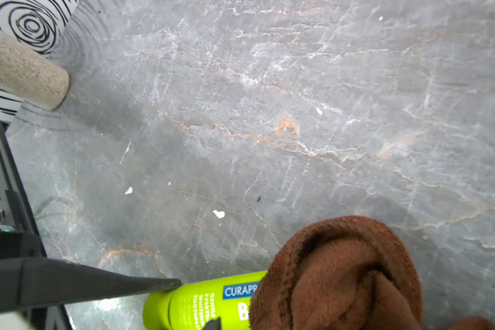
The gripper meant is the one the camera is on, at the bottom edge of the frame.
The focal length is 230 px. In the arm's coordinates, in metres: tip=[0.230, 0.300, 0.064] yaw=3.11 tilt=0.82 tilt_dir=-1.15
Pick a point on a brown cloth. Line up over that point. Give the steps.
Brown cloth: pixel (341, 283)
Spot straight below the gripper: (270, 327)
Offset right in the picture ≈ 0.029 m
Offset up in the picture ≈ 0.017 m
Picture right, in the arm's axes = (cos(yaw), sin(yaw)) = (cos(3.11), sin(3.11)) = (-1.000, 0.032)
Picture up, in the arm's axes = (-sin(yaw), cos(yaw)) = (-0.032, -1.000)
Move = offset right * picture right + offset up * picture up = 0.029 * (-1.000, 0.032) + 0.017 * (-0.032, -1.000) = (-0.030, -0.016) m
Target = tip + move = (0.230, 0.300) + (-0.030, -0.016) = (0.200, 0.284) m
Length of the move = sqrt((-0.030)^2 + (-0.016)^2) = 0.034 m
Lined up already (within 0.02 m)? 0.034 >= 0.02, so no
